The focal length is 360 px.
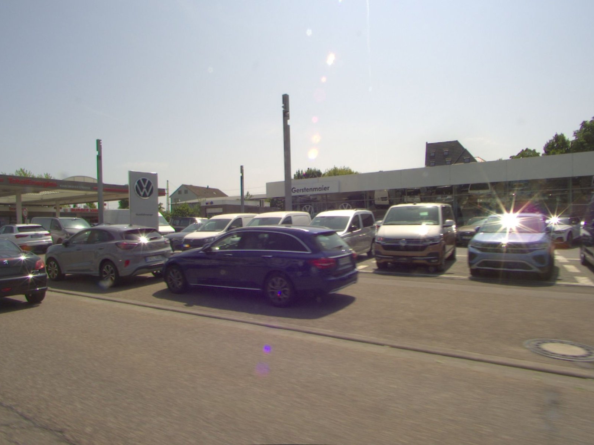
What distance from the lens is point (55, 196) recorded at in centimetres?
4744

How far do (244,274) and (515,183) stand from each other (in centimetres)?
1987

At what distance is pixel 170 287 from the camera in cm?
825

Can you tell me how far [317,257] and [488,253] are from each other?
4.82m

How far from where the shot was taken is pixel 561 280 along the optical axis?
8.81 metres

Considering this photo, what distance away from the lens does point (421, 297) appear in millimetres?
7371

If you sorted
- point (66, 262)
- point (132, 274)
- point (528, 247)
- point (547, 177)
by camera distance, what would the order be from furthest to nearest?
1. point (547, 177)
2. point (66, 262)
3. point (132, 274)
4. point (528, 247)

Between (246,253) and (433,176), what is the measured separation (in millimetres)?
18186

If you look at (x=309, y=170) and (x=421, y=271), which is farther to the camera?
(x=309, y=170)

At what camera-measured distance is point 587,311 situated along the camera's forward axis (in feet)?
19.9

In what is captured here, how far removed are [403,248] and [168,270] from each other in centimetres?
614

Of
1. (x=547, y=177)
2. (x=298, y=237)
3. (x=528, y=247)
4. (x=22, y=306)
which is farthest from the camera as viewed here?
(x=547, y=177)

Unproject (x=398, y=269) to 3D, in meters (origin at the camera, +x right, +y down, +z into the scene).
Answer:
(2.99, 1.35, 10.81)

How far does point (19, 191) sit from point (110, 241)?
36668 millimetres

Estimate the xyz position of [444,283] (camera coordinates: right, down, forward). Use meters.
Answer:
(3.50, 1.41, 8.74)

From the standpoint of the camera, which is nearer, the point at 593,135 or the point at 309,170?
the point at 593,135

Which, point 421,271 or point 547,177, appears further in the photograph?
point 547,177

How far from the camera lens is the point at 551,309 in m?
6.28

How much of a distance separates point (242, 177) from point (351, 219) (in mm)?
29731

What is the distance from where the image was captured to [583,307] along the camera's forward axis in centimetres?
624

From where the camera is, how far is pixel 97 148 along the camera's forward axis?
26447 millimetres

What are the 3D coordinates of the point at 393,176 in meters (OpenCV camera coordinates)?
(6.20, -2.82, 23.70)

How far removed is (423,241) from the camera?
32.4ft
